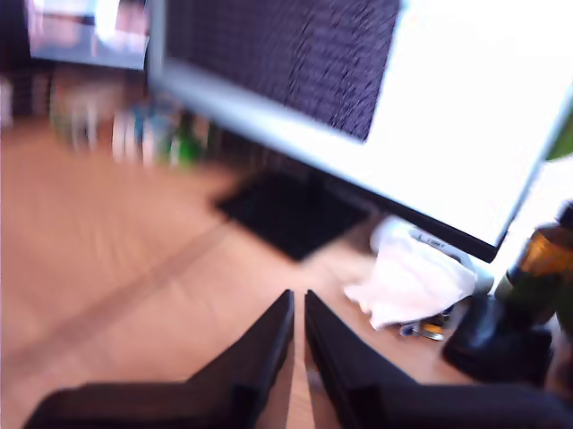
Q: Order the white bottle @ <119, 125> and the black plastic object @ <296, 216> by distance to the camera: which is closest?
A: The black plastic object
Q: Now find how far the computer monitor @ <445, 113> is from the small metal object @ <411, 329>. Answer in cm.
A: 22.7 centimeters
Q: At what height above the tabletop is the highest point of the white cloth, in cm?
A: 6.5 centimeters
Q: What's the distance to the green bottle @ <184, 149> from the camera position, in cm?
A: 70.3 centimeters
